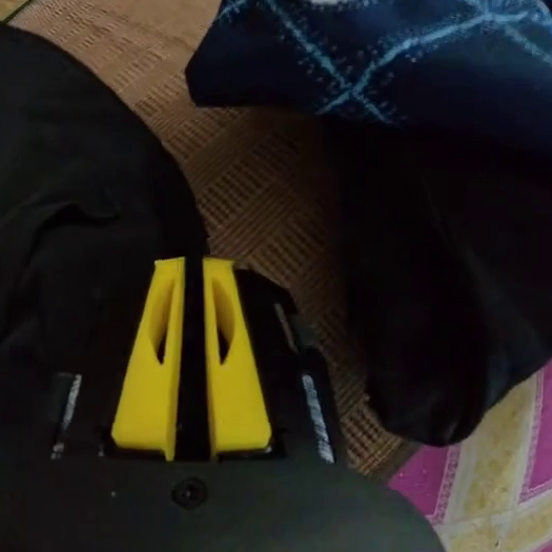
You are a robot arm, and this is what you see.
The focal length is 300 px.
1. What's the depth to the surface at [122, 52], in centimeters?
28.2cm
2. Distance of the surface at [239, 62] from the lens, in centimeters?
15.5cm
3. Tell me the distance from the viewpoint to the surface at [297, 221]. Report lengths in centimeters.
23.7cm
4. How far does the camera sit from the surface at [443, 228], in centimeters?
14.0cm
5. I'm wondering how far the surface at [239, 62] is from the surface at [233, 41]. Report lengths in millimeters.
18mm
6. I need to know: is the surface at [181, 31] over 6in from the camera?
Yep
